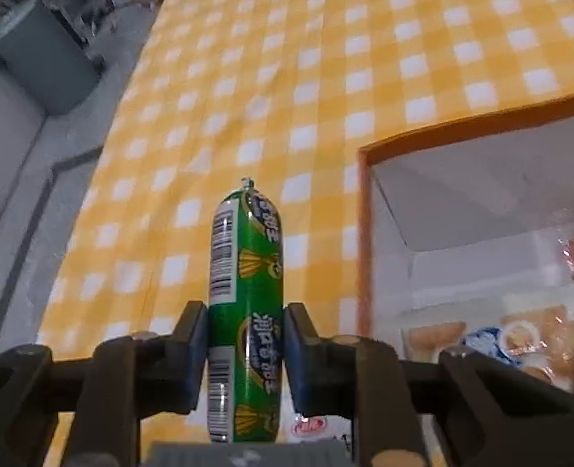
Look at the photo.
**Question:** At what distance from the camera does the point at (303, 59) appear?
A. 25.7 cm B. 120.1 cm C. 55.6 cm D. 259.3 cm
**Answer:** C.

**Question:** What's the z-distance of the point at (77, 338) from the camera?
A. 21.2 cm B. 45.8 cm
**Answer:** B.

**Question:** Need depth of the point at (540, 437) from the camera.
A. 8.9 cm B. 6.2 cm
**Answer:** B.

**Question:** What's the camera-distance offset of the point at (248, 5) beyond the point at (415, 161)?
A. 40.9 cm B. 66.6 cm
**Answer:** A.

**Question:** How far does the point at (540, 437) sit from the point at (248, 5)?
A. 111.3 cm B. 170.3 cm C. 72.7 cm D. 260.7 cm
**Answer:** C.

